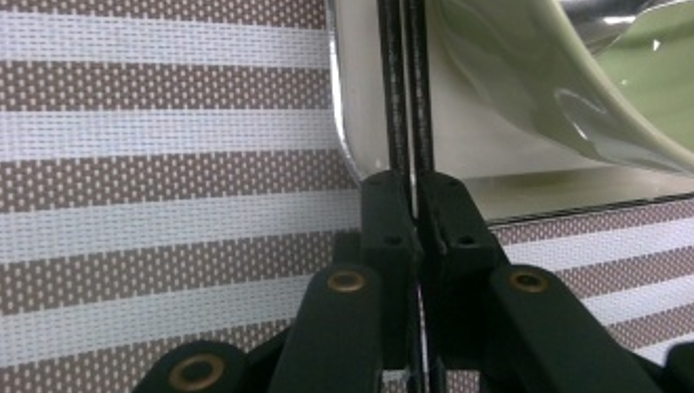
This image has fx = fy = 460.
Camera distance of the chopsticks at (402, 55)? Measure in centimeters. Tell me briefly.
Relative to the camera, the chopsticks at (402, 55) sits at a depth of 10 cm.
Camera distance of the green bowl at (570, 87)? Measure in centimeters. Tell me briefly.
Relative to the camera, the green bowl at (570, 87) sits at a depth of 8 cm.
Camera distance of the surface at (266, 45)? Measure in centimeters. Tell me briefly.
Relative to the camera, the surface at (266, 45) sits at a depth of 12 cm.
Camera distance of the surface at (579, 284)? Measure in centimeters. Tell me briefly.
Relative to the camera, the surface at (579, 284) sits at a depth of 16 cm.
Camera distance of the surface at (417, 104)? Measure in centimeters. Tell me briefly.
Relative to the camera, the surface at (417, 104) sits at a depth of 10 cm.
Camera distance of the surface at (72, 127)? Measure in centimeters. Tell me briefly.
Relative to the camera, the surface at (72, 127) sits at a depth of 11 cm.
